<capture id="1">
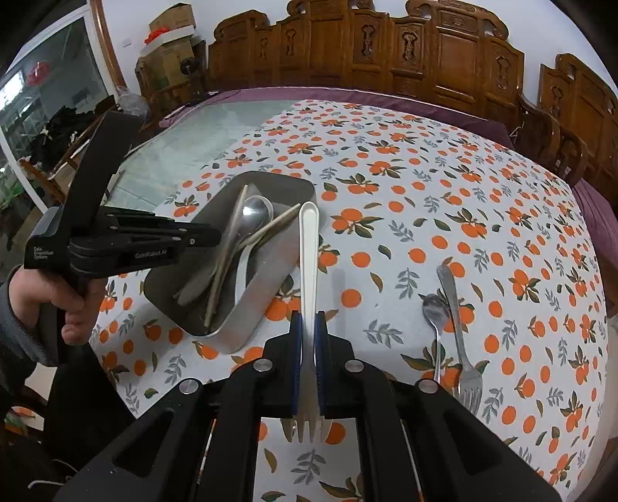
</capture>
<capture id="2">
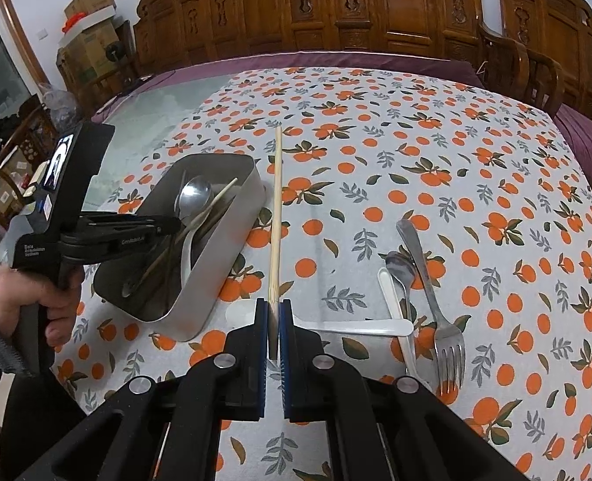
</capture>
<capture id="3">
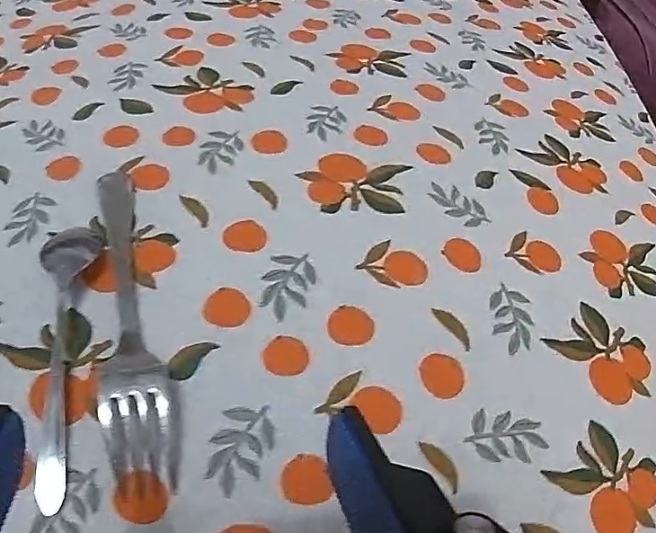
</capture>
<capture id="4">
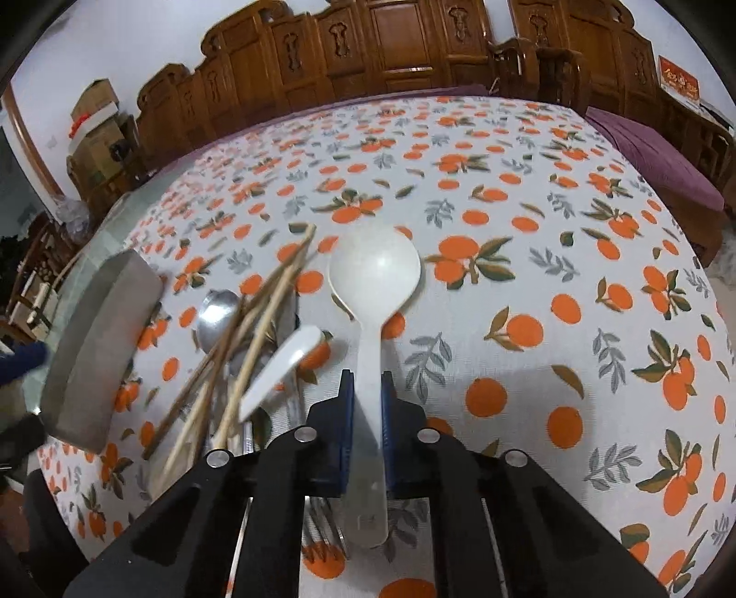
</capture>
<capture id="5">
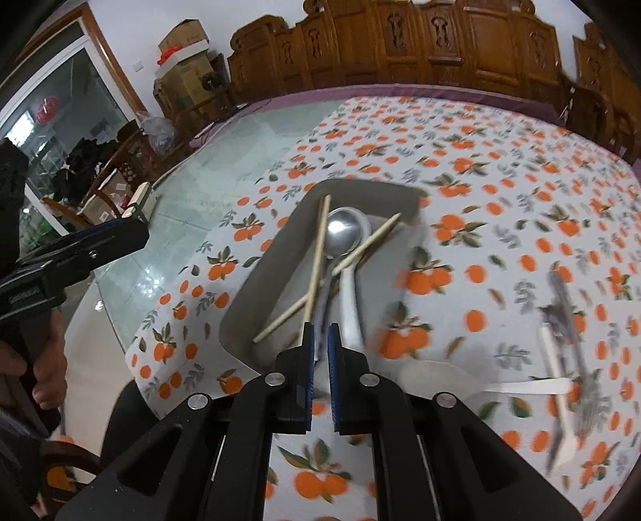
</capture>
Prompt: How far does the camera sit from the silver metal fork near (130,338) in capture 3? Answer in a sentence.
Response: It's roughly 8.7 inches from the lens.

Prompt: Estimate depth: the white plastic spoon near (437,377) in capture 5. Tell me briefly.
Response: Roughly 6.5 inches.

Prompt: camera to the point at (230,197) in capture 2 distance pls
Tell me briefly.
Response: Depth: 12.7 inches.

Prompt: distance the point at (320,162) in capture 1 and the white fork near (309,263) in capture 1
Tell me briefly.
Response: Approximately 11.7 inches.

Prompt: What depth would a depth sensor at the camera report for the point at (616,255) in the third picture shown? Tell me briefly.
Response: 11.6 inches or so.

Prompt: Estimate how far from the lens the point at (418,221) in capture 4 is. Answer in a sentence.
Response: The camera is 8.1 inches from the point at (418,221) in capture 4.

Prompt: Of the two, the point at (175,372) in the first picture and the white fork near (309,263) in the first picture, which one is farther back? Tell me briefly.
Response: The point at (175,372) in the first picture, by depth.

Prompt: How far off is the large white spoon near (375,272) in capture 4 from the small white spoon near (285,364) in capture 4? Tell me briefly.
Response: 3.2 inches

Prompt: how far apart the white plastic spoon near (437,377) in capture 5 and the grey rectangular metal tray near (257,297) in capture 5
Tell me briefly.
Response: Roughly 6.8 inches.

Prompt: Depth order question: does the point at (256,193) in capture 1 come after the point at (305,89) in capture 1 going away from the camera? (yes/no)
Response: No

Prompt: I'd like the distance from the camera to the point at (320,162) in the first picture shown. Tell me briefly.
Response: Maybe 15.1 inches.

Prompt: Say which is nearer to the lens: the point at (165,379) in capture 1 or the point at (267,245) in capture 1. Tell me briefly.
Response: Closer: the point at (165,379) in capture 1

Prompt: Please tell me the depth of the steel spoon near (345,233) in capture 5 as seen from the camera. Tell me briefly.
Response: Close to 9.9 inches.

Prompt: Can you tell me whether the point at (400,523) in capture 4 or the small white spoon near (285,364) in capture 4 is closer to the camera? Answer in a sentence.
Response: The nearer one is the point at (400,523) in capture 4.

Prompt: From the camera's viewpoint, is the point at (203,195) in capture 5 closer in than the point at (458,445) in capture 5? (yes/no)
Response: No

